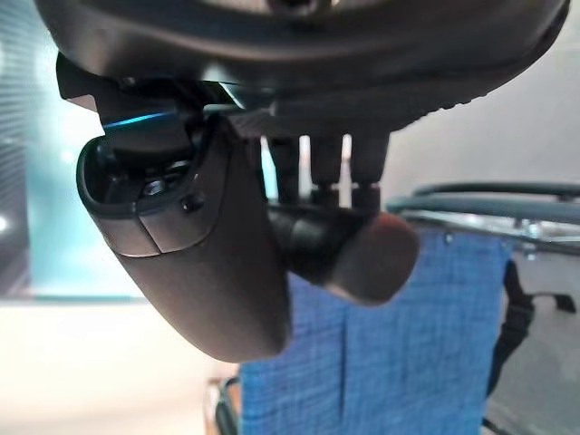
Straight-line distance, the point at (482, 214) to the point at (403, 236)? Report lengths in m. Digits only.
0.249

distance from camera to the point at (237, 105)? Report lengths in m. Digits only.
0.068

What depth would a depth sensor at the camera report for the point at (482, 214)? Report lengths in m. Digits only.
0.289

